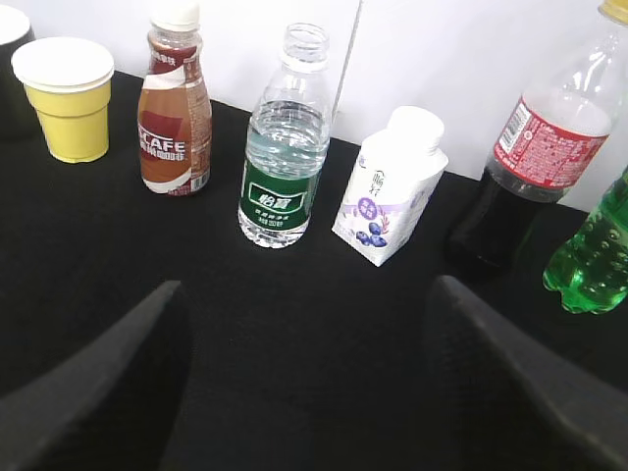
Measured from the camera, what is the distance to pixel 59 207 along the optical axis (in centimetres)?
37.0

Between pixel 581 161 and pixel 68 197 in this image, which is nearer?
pixel 581 161

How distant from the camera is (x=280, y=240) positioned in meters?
0.376

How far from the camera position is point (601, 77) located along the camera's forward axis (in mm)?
294

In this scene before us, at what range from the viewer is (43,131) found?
0.426 metres

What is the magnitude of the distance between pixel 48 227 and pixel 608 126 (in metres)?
0.389

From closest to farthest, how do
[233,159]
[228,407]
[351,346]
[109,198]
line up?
1. [228,407]
2. [351,346]
3. [109,198]
4. [233,159]

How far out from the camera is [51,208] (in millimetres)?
368

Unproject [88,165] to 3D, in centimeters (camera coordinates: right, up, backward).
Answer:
(-19.1, 4.4, -40.9)

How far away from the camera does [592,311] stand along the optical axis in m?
0.395

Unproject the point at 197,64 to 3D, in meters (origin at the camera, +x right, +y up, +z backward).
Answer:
(-0.086, 0.111, -0.351)

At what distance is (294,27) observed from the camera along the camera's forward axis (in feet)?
1.014

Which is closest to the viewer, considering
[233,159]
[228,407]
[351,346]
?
[228,407]

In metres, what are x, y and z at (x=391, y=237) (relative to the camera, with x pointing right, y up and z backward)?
(0.058, -0.016, -0.371)

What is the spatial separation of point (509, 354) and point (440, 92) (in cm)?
42.8

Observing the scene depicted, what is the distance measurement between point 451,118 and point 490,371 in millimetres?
436

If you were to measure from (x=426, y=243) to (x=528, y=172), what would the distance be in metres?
0.116

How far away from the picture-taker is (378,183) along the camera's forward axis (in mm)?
355

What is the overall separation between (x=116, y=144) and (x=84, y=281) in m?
0.153

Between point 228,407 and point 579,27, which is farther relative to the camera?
point 579,27

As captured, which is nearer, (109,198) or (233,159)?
(109,198)

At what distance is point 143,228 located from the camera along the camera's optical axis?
37.1cm

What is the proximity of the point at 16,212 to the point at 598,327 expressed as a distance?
0.457m
